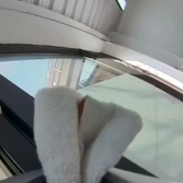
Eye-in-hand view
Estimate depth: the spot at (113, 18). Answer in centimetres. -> approx. 286.4 cm
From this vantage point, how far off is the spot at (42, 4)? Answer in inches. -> approx. 46.7 in
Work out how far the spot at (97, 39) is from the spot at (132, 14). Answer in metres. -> approx. 1.466 m
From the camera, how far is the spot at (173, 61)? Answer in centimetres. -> approx. 229.3 cm
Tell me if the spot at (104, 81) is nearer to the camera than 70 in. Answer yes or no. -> yes
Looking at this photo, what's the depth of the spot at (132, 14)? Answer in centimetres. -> approx. 280.7 cm
